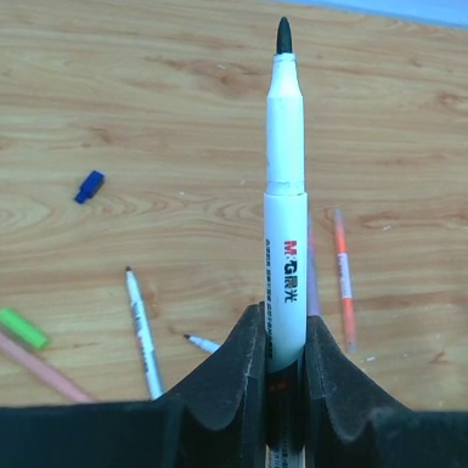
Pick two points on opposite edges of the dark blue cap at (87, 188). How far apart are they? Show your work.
Real size ≈ 3.4 cm
Edge pixels: (78, 202), (100, 172)
Apparent size = √((100 - 78)² + (202 - 172)²) = 37 px
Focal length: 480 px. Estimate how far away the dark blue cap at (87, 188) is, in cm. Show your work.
Depth = focal length · real size / apparent size = 480 · 3.4 / 37 = 44.1 cm
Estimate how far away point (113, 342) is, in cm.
39.0
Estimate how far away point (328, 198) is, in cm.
51.9
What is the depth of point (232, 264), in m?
0.452
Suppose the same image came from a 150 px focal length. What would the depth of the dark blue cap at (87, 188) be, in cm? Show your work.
Depth = focal length · real size / apparent size = 150 · 3.4 / 37 = 13.8 cm
